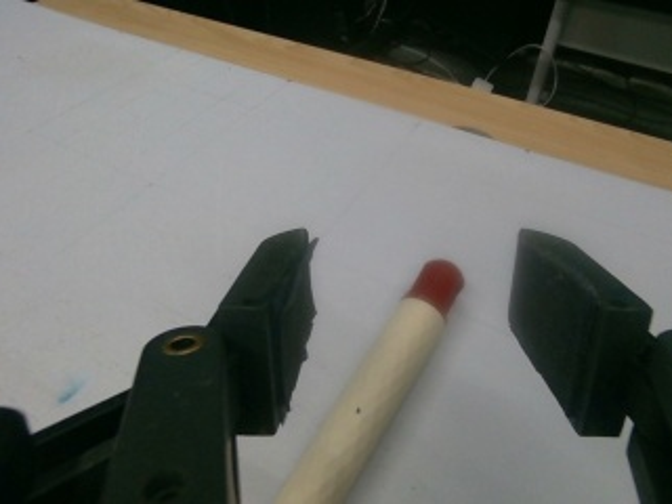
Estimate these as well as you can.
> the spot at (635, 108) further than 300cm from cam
no
